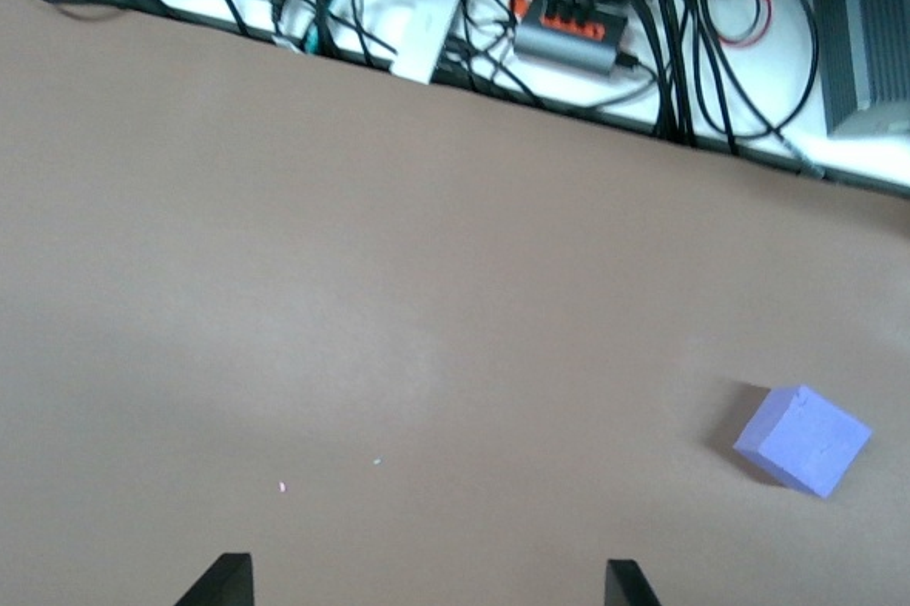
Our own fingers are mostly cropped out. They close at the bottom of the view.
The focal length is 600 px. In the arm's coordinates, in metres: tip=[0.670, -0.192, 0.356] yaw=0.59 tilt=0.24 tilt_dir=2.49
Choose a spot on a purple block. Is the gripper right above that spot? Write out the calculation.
Purple block: pixel (799, 437)
Where the gripper would land: (490, 490)
Error right in the picture ≈ 0.236 m
Error up in the picture ≈ 0.039 m
Picture right, in the arm's axes = (cos(yaw), sin(yaw)) = (cos(0.59), sin(0.59)) = (0.831, 0.556)
Picture up, in the arm's axes = (-sin(yaw), cos(yaw)) = (-0.556, 0.831)
Move = error right × picture right + error up × picture up = 0.236 × (0.831, 0.556) + 0.039 × (-0.556, 0.831) = (0.174, 0.164) m
Target = tip + move = (0.670, -0.192) + (0.174, 0.164) = (0.844, -0.028) m
Length of the move = √(0.174² + 0.164²) = 0.239 m
Lined up (within 0.02 m)? 0.239 ≥ 0.02, so no
